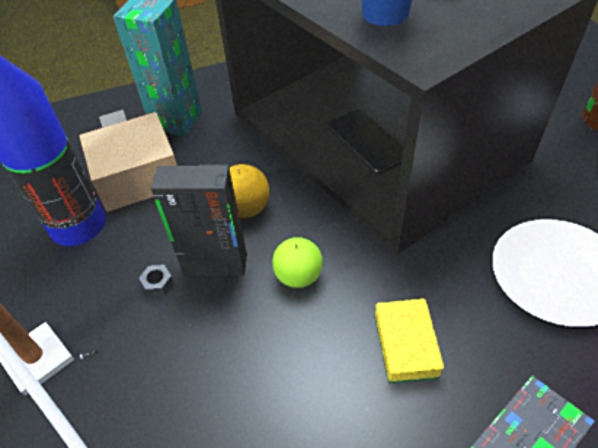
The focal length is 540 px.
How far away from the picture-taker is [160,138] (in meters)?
0.836

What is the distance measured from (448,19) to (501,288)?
13.40 inches

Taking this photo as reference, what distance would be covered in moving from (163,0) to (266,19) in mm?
162

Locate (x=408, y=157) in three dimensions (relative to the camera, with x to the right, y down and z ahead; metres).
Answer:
(0.125, -0.075, 0.628)

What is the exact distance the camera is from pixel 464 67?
57.4cm

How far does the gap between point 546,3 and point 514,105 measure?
117 mm

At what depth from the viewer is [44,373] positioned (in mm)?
645

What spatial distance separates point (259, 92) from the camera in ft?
3.159

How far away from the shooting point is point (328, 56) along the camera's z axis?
1.018 metres

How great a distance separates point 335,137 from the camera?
899mm

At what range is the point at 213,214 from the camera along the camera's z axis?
648 mm

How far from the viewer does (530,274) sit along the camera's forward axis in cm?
72.1

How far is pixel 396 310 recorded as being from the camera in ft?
2.172

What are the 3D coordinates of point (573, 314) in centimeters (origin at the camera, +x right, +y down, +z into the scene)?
(34.0, 11.3, 67.0)

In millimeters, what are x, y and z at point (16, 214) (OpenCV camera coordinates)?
(-449, -15, 843)
